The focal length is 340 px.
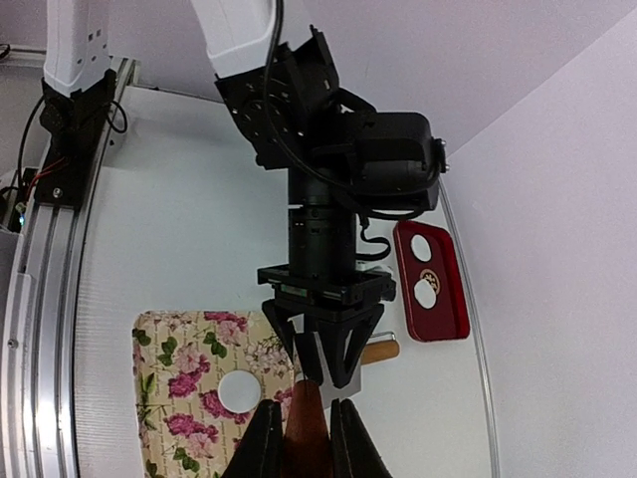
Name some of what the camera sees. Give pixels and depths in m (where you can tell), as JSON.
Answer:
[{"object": "red tray", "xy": [430, 284], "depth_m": 0.633}, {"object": "wooden rolling-pin handle", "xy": [380, 351], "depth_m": 0.489}, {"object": "grey metal blade", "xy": [343, 392]}]

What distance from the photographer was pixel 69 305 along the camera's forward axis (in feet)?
1.08

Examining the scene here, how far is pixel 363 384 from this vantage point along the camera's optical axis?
482mm

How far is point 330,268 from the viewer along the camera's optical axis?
259 mm

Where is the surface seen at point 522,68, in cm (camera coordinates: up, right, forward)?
(34.9, 42.9, 54.9)

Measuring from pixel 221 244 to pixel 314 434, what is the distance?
0.41 meters

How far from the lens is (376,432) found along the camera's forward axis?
45.8 centimetres

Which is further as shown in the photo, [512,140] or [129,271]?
[512,140]

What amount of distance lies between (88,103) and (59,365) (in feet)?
0.97

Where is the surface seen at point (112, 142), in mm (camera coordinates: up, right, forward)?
(145, -298, 443)

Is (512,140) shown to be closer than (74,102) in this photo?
No

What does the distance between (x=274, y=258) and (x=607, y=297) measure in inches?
23.01

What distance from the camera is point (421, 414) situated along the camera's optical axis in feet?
1.66

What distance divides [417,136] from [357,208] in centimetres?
6.9

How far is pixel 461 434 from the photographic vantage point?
529 millimetres

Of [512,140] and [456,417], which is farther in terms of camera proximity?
[512,140]

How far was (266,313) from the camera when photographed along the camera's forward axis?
29.2 cm

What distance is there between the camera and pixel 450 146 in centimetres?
79.4
